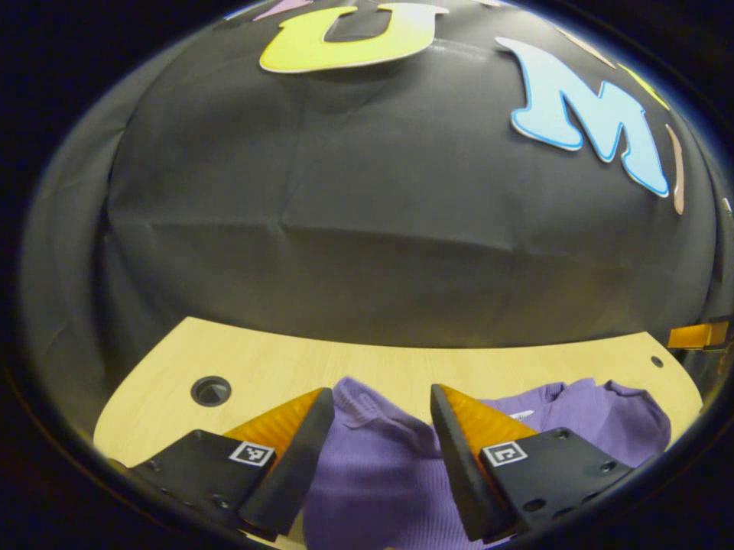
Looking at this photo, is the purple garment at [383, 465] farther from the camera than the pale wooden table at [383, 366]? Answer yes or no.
no

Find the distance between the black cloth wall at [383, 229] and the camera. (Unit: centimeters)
30.0 centimeters

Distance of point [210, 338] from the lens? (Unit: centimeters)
31.2 centimeters

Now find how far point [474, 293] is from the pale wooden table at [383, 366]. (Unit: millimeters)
171 millimeters

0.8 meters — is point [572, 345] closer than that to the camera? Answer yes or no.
yes

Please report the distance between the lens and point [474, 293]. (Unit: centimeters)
31.7 centimeters

